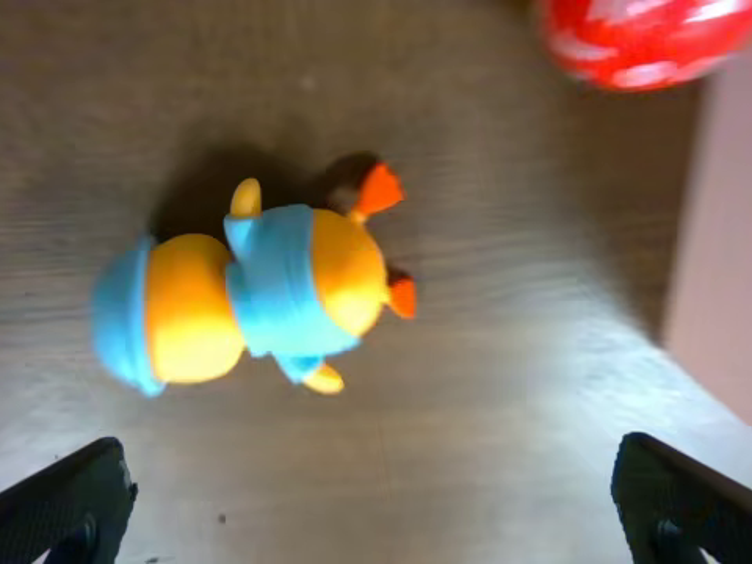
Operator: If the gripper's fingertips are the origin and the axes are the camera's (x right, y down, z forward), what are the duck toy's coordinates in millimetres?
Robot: (-29, -30, 70)
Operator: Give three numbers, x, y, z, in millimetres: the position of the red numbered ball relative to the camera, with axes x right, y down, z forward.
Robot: (70, -66, 140)
